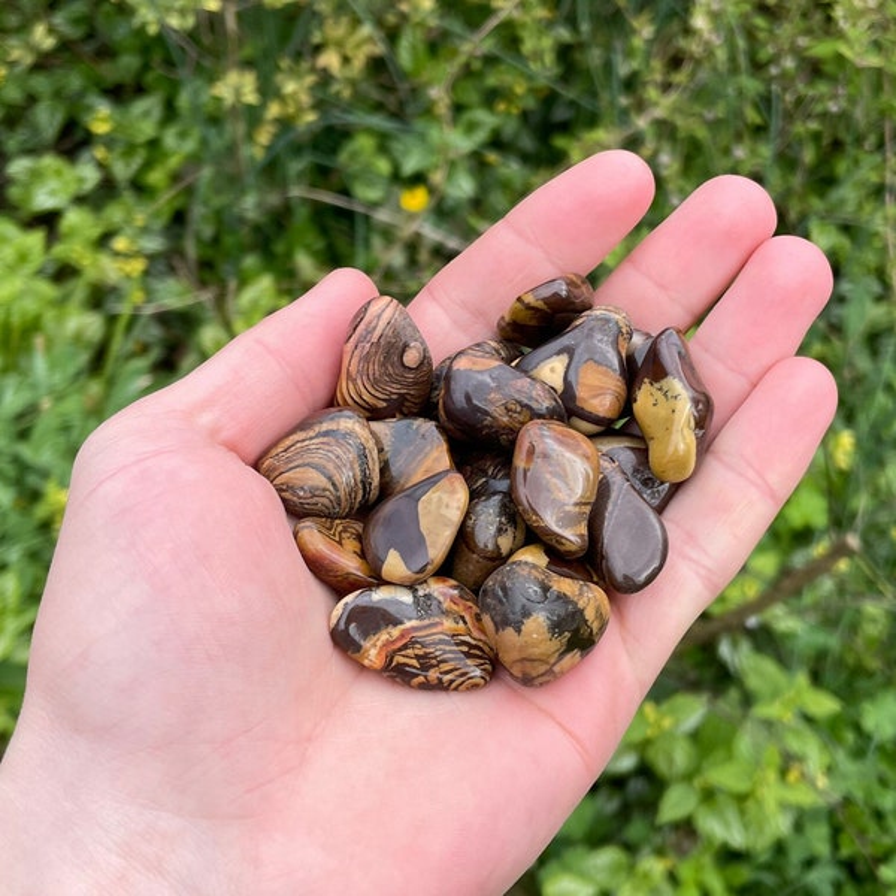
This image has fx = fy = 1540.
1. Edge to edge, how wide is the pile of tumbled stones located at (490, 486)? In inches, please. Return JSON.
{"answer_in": 2.9}
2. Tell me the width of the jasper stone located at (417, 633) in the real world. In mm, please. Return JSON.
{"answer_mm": 19}
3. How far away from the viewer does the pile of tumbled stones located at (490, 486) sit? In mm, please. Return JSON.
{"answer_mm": 284}
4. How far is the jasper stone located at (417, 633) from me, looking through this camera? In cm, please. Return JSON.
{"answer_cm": 26.5}
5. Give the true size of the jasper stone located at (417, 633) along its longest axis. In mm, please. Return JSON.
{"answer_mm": 29}
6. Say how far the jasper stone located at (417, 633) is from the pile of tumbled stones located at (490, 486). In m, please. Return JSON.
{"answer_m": 0.034}
